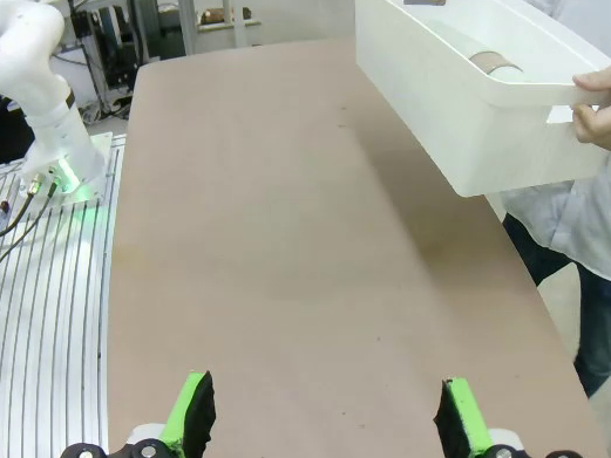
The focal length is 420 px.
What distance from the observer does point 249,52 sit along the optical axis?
3.203 feet

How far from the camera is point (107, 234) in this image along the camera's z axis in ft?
2.585

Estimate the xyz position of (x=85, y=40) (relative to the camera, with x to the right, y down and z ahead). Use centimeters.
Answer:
(-122.0, -107.5, 196.7)

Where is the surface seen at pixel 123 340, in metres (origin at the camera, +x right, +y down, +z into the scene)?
(-0.237, 0.142, 0.498)

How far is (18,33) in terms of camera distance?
1.842 feet

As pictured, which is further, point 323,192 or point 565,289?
point 565,289

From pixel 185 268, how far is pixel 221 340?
0.124 meters

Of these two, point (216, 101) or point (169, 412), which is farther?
point (216, 101)

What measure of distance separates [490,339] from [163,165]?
0.592 m

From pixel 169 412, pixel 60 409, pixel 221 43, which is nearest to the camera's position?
pixel 169 412

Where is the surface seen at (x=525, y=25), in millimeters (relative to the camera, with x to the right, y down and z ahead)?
(314, -297, 497)

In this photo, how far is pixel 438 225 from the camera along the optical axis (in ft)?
2.044

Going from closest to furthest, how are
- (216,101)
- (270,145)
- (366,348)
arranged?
1. (366,348)
2. (270,145)
3. (216,101)

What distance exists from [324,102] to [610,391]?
154.3 cm

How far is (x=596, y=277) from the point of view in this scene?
0.643 metres

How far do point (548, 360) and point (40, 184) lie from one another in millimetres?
1005

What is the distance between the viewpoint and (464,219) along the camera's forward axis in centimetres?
63.2

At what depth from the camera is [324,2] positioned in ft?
11.448

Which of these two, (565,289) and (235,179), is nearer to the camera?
(235,179)

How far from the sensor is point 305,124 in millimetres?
778

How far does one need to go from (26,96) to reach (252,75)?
0.486 meters

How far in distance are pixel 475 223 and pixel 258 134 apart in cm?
41.3

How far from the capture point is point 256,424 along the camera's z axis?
1.428 ft
